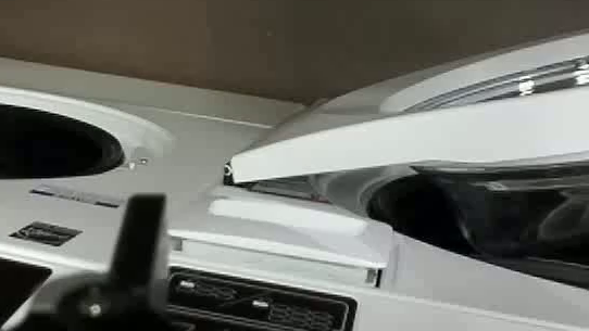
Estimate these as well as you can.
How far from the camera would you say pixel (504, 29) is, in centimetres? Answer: Pixel (504, 29) sits about 121.7 centimetres away.
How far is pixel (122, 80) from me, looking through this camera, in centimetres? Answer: Roughly 127.0 centimetres.
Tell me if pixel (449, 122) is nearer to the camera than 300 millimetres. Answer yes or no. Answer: No.
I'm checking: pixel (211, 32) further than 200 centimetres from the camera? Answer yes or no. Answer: No.
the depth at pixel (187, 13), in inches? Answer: 50.3 inches from the camera.
